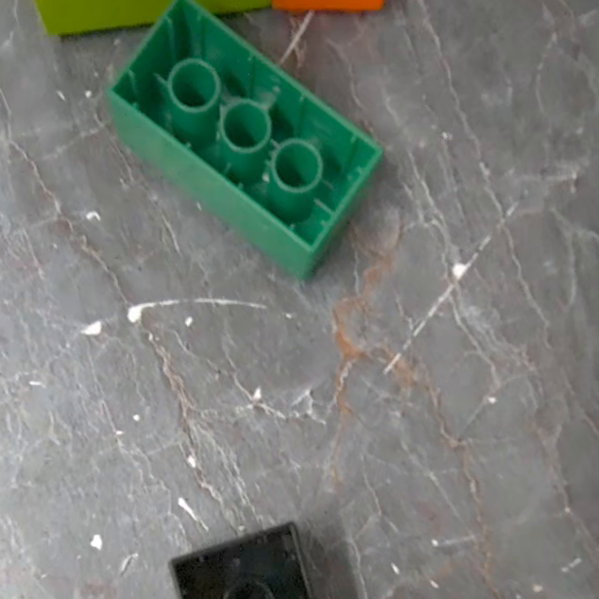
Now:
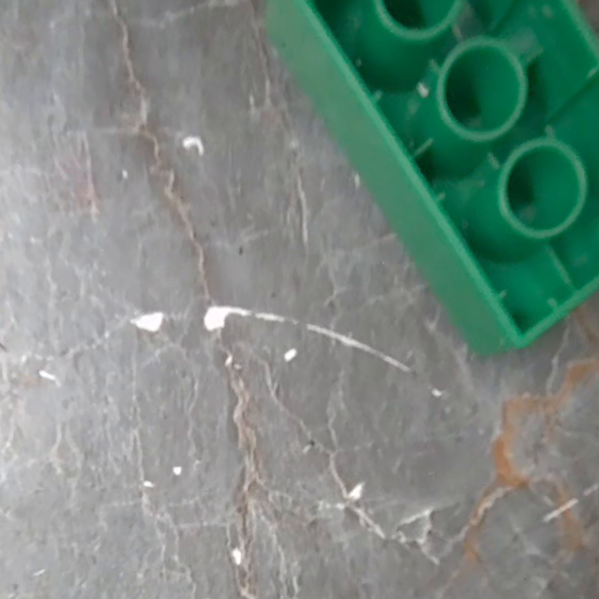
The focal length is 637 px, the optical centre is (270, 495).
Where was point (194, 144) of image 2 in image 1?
[93, 215]
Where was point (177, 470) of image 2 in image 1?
[136, 417]
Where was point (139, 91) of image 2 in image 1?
[51, 196]
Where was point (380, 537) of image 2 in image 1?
[282, 418]
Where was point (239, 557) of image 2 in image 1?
[193, 462]
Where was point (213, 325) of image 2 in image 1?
[135, 318]
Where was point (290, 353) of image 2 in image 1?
[188, 320]
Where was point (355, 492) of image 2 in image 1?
[257, 394]
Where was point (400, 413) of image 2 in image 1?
[269, 335]
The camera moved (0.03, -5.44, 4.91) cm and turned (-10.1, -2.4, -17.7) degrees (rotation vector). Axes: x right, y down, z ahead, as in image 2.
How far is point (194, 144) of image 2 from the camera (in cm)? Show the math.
In image 1: (93, 215)
Lens distortion: small, but non-square pixels can throw off triangulation
Depth: about 11.2 cm
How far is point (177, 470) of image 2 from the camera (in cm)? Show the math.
In image 1: (136, 417)
Lens distortion: small
With the camera's turn undone = (136, 417) rotated by (10.1, 2.4, 17.7) degrees = (207, 267)
Shift in y = 267 - 470 = -203 px
Pixels from centre = 267 - 495 = -228 px
Depth = (focal length * move down - pixels from centre * move ahead) / shift = (637 * (-5.44) - (-228) * 4.91) / (-203) = (-3465.28 - (-1119.48)) / (-203) = -2345.8 / (-203) = 11.6 cm
